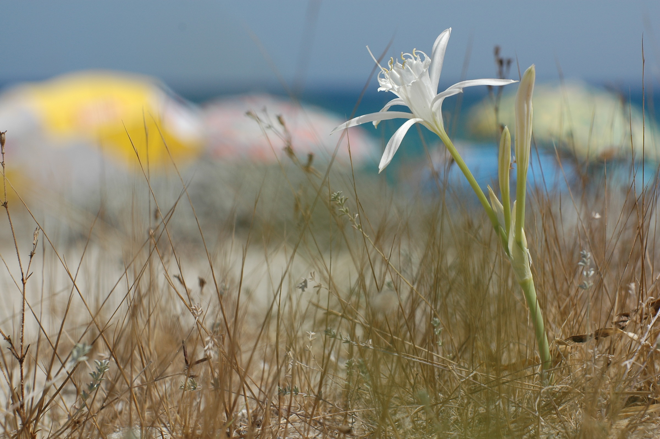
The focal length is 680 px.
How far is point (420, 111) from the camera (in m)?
0.346
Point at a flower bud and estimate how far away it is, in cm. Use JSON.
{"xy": [523, 144], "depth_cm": 33.0}
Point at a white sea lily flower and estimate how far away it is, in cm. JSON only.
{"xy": [416, 93], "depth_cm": 34.4}
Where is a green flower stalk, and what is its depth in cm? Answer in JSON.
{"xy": [430, 115], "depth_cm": 34.5}
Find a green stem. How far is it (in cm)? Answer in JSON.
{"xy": [474, 187], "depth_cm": 33.4}
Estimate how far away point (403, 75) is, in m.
0.354
